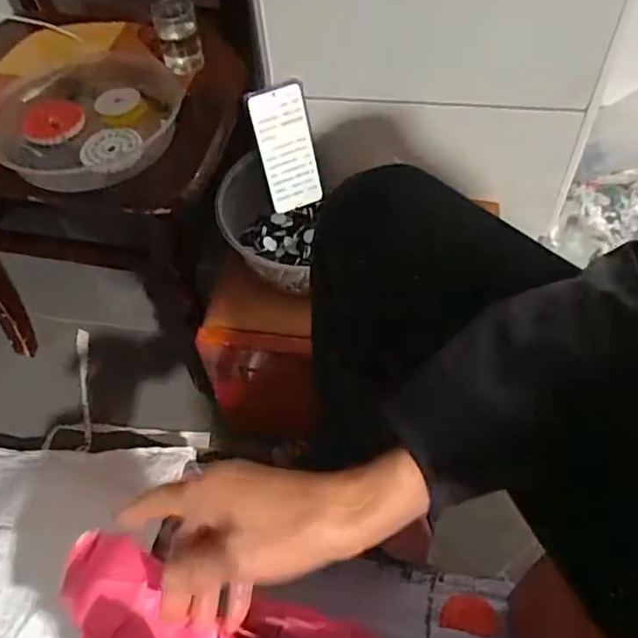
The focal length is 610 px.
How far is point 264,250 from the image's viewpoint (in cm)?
77.6

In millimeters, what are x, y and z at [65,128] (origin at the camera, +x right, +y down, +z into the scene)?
(-303, -224, 731)

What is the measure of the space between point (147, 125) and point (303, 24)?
0.704ft

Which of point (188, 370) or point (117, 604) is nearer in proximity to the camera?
point (117, 604)

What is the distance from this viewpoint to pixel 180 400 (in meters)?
1.019

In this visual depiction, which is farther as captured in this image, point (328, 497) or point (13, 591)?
point (13, 591)

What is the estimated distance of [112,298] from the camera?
119.0 centimetres

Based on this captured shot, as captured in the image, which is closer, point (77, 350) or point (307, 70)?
point (307, 70)

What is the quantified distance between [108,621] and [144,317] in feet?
2.893

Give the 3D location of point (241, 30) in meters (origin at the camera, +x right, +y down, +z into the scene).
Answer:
(-0.113, -0.410, 0.899)

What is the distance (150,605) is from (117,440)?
53.6cm

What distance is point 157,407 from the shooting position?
3.351 ft

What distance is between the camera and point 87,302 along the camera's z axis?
3.885ft

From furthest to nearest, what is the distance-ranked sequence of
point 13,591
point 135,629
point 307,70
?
point 307,70 > point 13,591 > point 135,629

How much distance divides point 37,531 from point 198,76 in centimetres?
61.0

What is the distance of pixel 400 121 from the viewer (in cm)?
79.1

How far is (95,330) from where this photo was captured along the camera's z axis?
105.7 centimetres

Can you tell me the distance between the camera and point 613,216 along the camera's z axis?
38.57 inches

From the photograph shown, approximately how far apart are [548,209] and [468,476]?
545 millimetres

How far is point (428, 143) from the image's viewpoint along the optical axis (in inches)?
31.87

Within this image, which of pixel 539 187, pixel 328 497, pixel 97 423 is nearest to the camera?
pixel 328 497

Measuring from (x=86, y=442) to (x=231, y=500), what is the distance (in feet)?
2.248

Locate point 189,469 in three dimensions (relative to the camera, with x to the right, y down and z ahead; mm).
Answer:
(-182, 212, 832)
